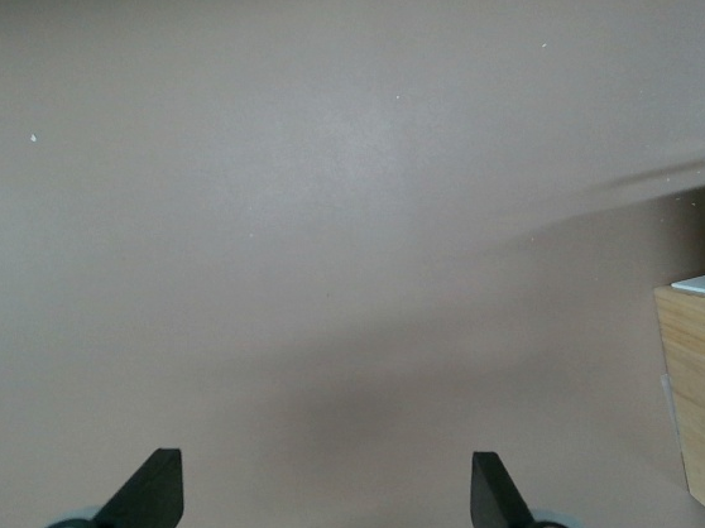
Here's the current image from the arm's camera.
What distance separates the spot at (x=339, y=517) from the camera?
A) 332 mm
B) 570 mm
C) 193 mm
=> B
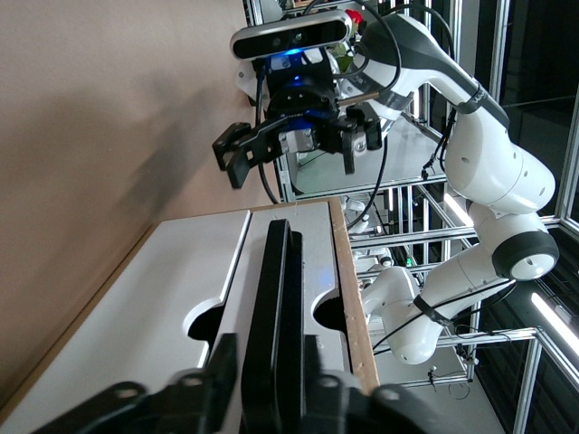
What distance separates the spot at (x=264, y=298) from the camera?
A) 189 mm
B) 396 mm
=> A
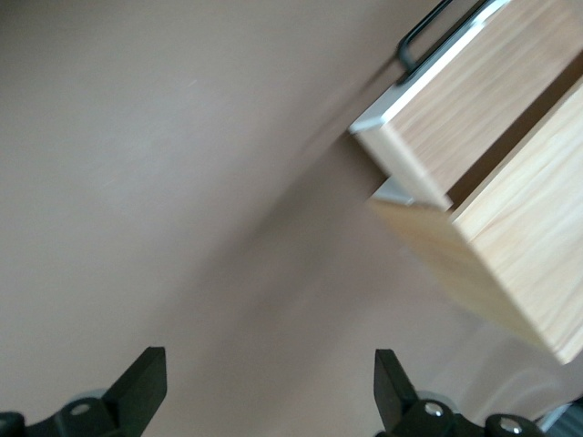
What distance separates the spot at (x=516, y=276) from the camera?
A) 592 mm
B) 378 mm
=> B
